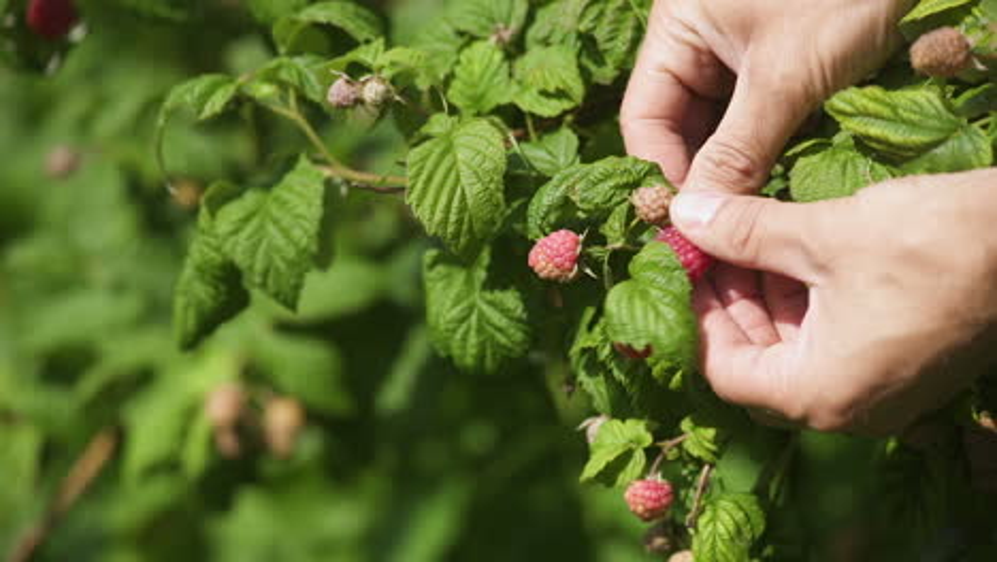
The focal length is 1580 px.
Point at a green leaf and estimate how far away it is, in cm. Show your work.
Position in the image: (275, 233)
Edges: (256, 288), (301, 158)
Size in pixels = √((301 - 256)² + (288 - 158)²) = 138 px
Real size ≈ 5.2 cm
Depth = focal length · real size / size in pixels = 1580 · 5.2 / 138 = 59.5 cm
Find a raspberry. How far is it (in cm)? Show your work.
Position in the image: (940, 54)
Edges: (910, 56), (970, 50)
Size in pixels = √((970 - 910)² + (56 - 50)²) = 60 px
Real size ≈ 1.9 cm
Depth = focal length · real size / size in pixels = 1580 · 1.9 / 60 = 50.0 cm
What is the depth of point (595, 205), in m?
0.531
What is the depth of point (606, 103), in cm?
62.3
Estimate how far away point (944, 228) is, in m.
0.477
